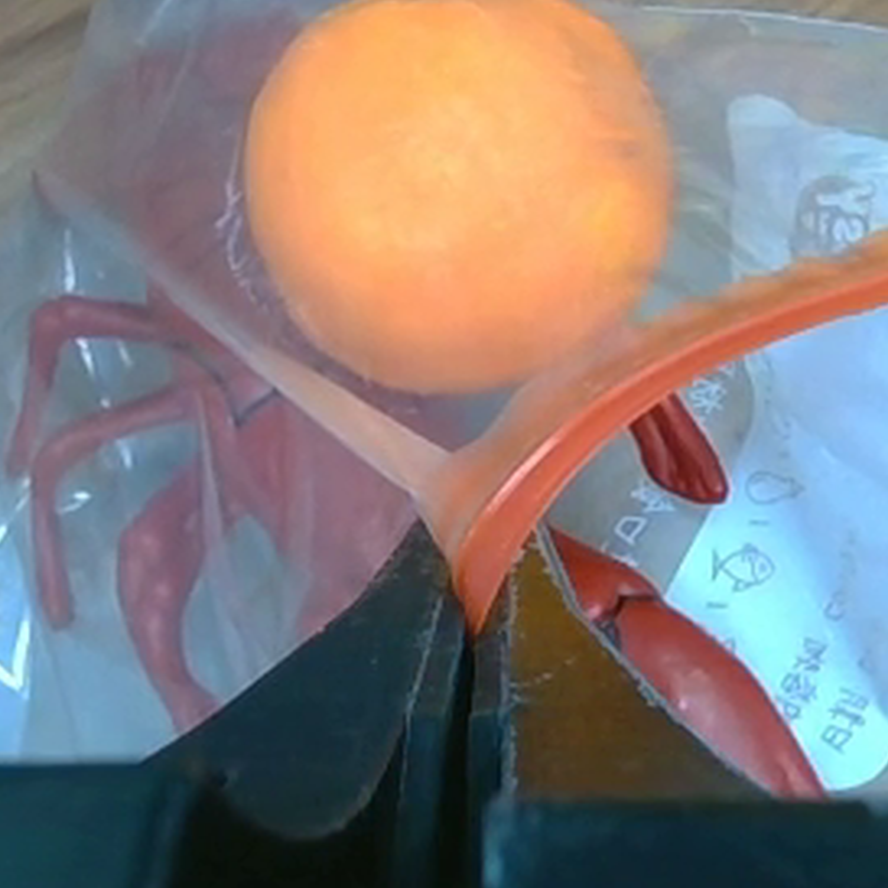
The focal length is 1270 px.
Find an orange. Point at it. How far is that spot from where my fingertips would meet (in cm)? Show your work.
Where the fingertips would meet: at (487, 529), depth ≈ 14.8 cm
Orange: at (457, 180), depth ≈ 20.0 cm
Forward = object depth − fingertip depth = 20.0 − 14.8 = 5.2 cm
Right of the fingertips ≈ -0.8 cm
Down from the fingertips ≈ -4.6 cm
Total distance = √(forward² + right² + down²) = √(5.2² + (-0.8)² + (-4.6)²) = 7.0 cm
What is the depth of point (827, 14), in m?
0.40
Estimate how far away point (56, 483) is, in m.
0.30
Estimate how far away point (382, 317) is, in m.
0.20
